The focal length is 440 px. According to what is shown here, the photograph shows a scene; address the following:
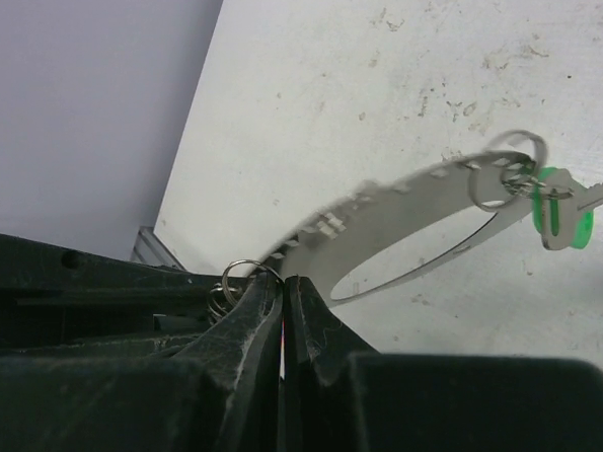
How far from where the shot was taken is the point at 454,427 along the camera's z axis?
0.031 meters

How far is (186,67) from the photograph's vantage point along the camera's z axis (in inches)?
26.22

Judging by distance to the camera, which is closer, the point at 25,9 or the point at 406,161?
the point at 406,161

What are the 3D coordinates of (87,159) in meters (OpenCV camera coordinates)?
(-0.312, -0.097, 0.633)

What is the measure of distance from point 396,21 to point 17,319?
13.35 inches

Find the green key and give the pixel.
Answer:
(564, 214)

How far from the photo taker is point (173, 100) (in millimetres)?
673

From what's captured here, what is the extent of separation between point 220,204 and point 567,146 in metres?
0.383

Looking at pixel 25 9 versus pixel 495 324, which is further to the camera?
pixel 25 9

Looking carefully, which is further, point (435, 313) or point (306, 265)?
point (435, 313)

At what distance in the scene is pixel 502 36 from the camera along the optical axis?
0.287 m

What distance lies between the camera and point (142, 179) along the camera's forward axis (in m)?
0.687

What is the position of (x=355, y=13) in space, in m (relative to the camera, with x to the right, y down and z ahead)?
(0.049, -0.195, 0.404)

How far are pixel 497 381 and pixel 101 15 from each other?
0.685m

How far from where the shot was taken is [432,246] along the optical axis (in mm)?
301

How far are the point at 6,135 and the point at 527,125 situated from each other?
607 mm

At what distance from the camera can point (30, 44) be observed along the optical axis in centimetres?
54.9

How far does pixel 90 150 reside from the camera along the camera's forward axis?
63.0cm
